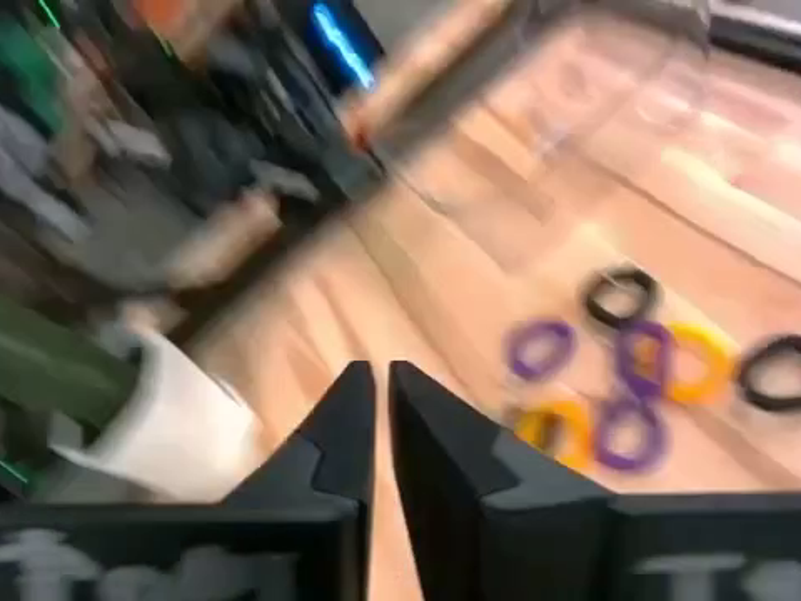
Q1. Any idea how far the purple spring keychain at (x=543, y=328) is from the black keychain at (x=791, y=343)? (Unit: m)
A1. I'd say 0.157 m.

Q2. Could a parallel gripper set to 0.1 m close around the purple spring keychain at (x=543, y=328)? True or false?
A2. true

Q3. How far from the camera would you say the black keychain at (x=791, y=343) is? (Unit: m)
A3. That's 0.333 m.

Q4. Quick one: depth of the purple spring keychain at (x=543, y=328)? (Unit: m)
A4. It's roughly 0.440 m from the lens.

